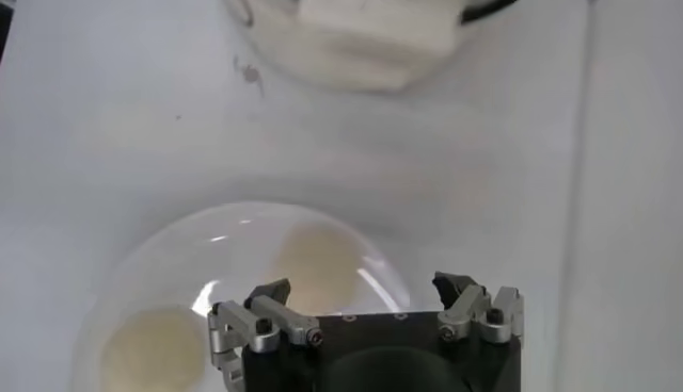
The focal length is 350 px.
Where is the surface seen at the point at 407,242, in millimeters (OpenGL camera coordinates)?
(68, -43, -381)

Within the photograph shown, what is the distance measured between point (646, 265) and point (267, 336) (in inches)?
19.69

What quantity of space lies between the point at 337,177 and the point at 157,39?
22.5 centimetres

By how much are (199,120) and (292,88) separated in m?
0.100

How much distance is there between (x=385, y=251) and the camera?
374 mm

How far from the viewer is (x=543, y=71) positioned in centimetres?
42.9

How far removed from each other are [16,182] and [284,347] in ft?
1.066

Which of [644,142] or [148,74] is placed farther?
[644,142]

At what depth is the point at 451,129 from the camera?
0.401 m

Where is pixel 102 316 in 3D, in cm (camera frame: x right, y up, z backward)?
(-21.5, -10.2, -31.0)

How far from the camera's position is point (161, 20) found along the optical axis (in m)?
0.346

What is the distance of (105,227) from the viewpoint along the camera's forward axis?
1.064 ft

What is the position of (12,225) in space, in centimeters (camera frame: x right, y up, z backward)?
(-29.4, -2.0, -30.8)

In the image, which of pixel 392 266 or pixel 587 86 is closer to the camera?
pixel 392 266

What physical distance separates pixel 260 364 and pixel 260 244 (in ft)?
0.695

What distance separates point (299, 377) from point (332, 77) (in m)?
0.296

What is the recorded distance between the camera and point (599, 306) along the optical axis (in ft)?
1.363

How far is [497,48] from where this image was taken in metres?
0.419

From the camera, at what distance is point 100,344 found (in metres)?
0.309

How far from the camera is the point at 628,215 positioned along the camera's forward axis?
0.432m

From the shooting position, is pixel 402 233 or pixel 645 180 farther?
pixel 645 180
